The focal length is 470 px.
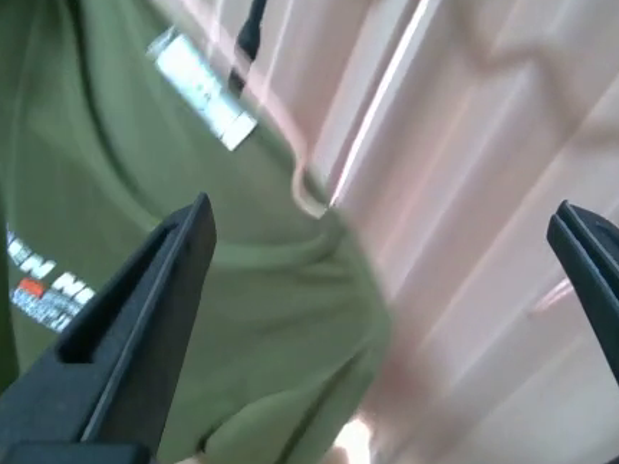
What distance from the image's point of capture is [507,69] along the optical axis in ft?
1.849

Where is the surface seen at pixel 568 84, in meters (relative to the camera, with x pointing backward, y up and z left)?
(-0.524, 0.173, -0.303)

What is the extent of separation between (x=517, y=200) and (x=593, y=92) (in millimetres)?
170

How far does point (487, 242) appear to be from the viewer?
68.6cm

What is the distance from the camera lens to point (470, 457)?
91.4 centimetres

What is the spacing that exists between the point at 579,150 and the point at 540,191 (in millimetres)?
75

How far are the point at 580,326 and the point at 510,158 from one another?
26.8cm

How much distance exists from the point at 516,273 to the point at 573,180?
0.168 meters

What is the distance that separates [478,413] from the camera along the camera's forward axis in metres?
0.842

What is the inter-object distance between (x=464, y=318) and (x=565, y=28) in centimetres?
46.4

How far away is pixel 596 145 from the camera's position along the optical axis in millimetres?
534

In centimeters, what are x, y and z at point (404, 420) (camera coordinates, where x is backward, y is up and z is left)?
(-101.2, -41.5, -21.0)

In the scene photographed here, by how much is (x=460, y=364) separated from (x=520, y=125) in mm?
448

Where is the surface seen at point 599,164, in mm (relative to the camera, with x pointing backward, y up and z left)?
(-540, 82, -353)

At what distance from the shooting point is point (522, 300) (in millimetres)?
685

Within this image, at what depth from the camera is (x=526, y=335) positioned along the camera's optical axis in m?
0.705

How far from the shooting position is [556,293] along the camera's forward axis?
644 millimetres

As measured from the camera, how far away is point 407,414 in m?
0.995
